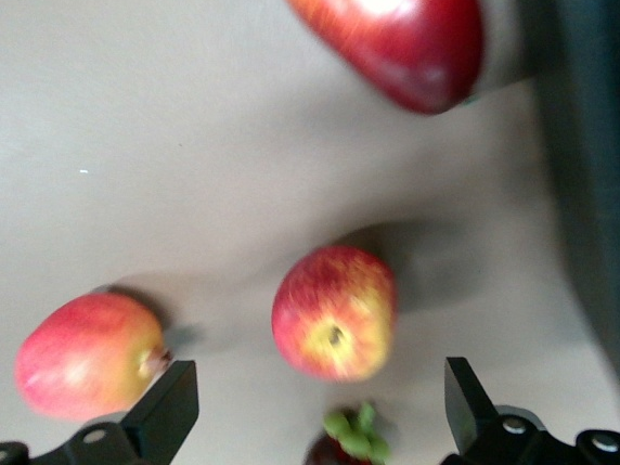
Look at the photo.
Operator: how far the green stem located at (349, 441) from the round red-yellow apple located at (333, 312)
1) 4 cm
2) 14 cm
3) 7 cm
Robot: 2
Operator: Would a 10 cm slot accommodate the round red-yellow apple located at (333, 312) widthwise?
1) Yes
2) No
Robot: 1
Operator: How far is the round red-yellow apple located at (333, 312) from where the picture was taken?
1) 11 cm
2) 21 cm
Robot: 2
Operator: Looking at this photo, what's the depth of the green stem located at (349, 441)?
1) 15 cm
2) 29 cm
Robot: 2
